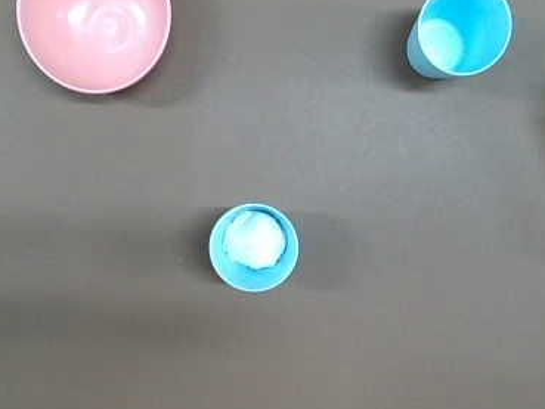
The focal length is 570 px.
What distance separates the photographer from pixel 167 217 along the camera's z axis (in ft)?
1.852

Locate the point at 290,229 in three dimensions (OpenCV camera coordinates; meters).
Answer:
(0.016, 0.024, 0.534)

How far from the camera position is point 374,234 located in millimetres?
568

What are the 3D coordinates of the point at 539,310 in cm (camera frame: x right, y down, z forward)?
(27.0, 10.8, 57.4)

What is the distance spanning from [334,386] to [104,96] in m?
0.368

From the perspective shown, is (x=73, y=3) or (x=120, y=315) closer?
(x=73, y=3)

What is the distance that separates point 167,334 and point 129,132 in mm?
205

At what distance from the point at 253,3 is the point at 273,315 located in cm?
30.1

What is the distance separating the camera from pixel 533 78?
0.559 metres

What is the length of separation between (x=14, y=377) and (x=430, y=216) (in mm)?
456

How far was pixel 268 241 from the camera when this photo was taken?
55.9 centimetres

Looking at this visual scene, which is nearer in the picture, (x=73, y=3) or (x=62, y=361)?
(x=73, y=3)

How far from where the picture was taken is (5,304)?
56.8 cm

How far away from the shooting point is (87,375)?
57.3cm

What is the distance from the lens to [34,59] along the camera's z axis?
0.500 m

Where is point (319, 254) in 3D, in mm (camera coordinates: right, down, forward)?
(47, 51, 569)

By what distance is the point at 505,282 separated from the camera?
22.51 inches

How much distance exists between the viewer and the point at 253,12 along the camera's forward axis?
55.3cm

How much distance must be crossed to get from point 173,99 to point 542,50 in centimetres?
35.3

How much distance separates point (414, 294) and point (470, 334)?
0.072 metres
